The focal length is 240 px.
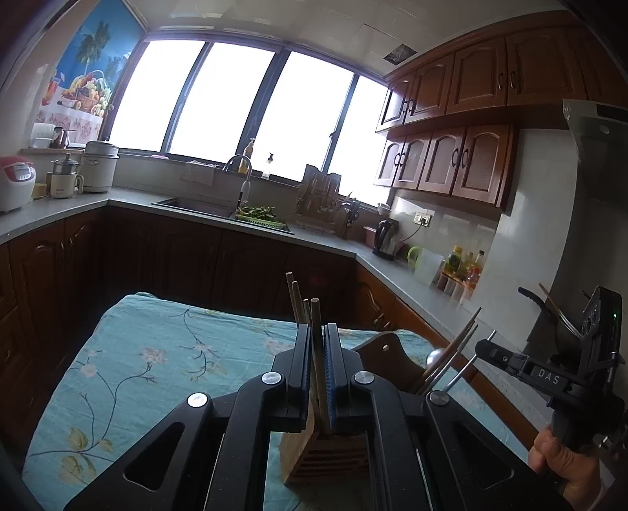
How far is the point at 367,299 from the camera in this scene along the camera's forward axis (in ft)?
3.716

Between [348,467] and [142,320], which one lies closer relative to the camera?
[348,467]

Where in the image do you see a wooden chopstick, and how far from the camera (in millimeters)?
[317, 346], 121 millimeters

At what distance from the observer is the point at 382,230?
142.0 cm

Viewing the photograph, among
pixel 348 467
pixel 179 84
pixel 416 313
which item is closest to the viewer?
pixel 348 467

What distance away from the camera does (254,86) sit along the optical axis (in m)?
1.471

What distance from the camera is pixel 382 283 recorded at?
104.0cm

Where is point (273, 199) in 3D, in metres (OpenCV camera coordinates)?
(-0.313, -0.489, 1.640)

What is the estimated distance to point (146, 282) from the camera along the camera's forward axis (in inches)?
42.55

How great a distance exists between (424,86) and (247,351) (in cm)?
171.5

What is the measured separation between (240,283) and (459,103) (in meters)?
1.494

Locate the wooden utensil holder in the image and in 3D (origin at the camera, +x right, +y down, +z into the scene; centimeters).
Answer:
(330,452), at (1.1, 16.2, 16.9)

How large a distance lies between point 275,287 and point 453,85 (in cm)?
152.4

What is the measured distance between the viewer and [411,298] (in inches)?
32.68

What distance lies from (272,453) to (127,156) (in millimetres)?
2049

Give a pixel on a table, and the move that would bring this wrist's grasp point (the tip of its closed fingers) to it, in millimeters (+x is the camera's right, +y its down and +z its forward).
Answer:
(130, 354), offset (-291, 97, 144)

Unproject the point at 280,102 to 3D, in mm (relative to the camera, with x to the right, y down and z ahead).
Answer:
(-293, -1329, 1574)

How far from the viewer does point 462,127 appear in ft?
3.149

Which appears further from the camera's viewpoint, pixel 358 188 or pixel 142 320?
pixel 358 188

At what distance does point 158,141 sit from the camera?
1.416m
